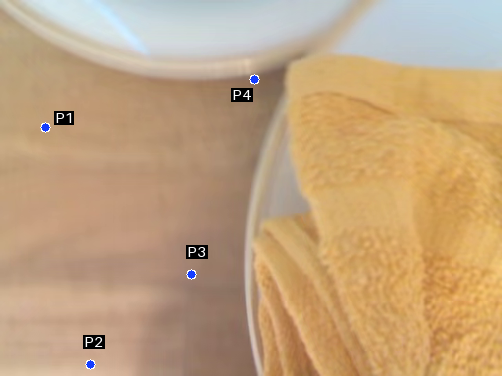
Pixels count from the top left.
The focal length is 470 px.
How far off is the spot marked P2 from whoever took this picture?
Around 0.199 metres.
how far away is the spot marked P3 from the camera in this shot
Around 0.199 metres.
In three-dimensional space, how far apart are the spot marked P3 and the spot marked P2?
Around 0.056 metres.
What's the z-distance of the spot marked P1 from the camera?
Around 0.203 metres.
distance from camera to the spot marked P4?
Around 0.201 metres.
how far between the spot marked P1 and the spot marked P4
Around 0.092 metres.
